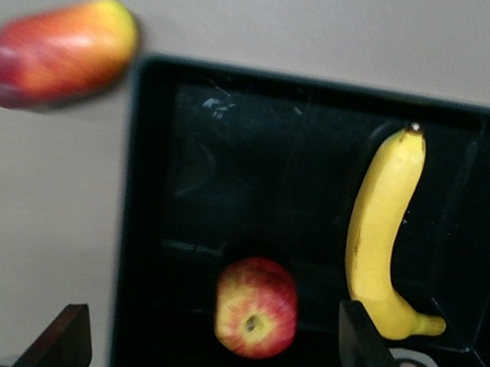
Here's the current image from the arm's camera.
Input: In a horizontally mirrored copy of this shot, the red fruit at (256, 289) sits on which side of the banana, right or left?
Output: Right.
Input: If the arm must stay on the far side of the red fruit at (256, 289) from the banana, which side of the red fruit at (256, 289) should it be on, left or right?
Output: Left.
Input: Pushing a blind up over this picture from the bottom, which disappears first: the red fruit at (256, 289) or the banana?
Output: The red fruit.
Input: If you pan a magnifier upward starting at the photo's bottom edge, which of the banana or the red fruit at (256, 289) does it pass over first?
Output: The red fruit.
